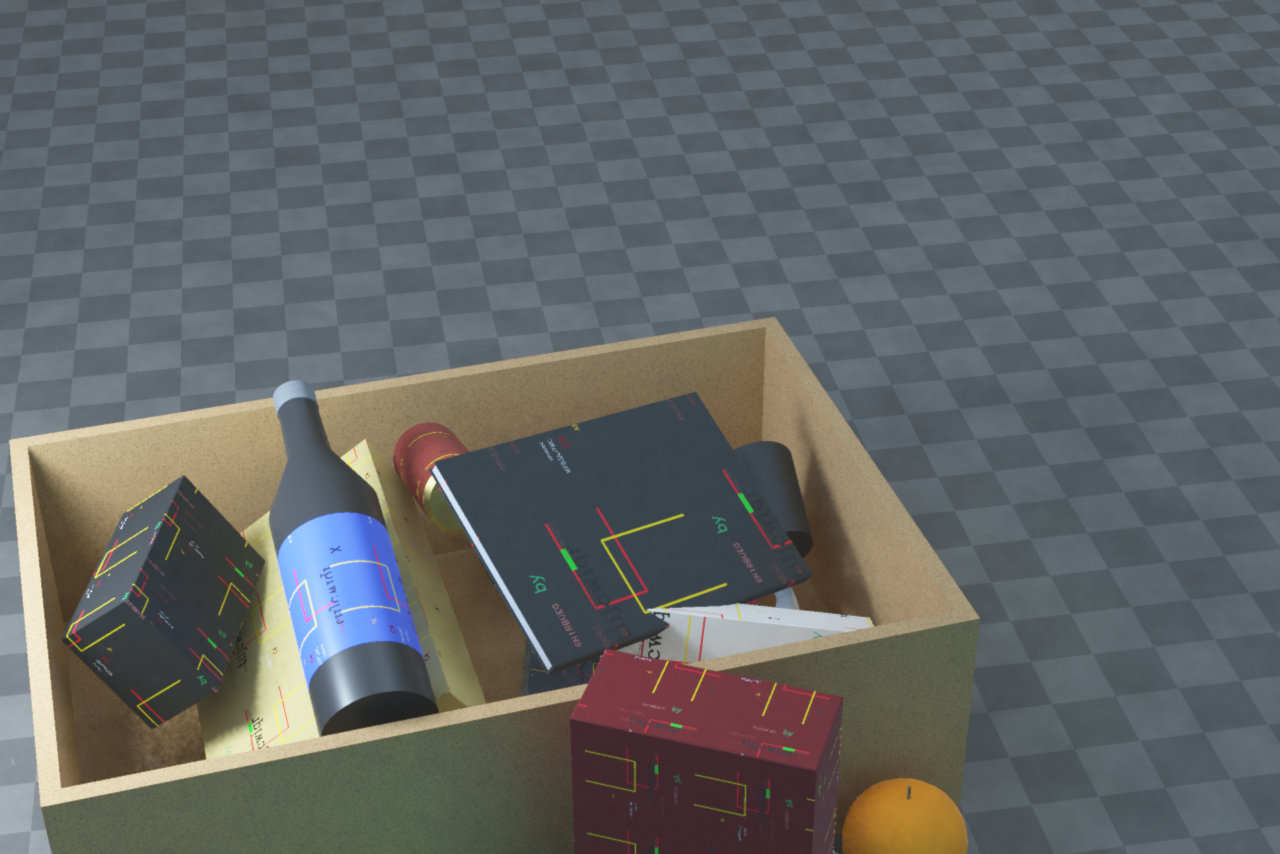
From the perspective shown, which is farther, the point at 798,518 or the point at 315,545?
the point at 798,518

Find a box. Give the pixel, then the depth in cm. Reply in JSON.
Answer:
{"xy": [166, 603], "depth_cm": 142.1}

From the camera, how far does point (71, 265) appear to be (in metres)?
2.117

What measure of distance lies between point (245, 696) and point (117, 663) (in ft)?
0.324

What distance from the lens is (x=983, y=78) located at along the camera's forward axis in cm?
247.3

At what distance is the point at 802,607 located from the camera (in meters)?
1.654

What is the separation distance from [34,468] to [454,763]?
45.2 centimetres

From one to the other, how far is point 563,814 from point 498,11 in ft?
4.924

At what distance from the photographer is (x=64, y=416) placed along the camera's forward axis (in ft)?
6.202

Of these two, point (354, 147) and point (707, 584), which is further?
point (354, 147)

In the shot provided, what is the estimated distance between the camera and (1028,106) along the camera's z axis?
2.409 meters

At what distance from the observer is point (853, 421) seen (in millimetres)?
1876

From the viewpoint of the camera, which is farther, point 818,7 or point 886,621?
point 818,7

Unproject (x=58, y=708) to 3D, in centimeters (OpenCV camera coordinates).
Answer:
(-37.9, 18.3, 137.1)

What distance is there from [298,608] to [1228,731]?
2.238 feet

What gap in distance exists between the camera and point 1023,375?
1937 millimetres

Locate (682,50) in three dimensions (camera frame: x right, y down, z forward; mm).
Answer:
(51, -455, 2544)

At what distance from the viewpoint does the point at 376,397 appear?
63.58 inches
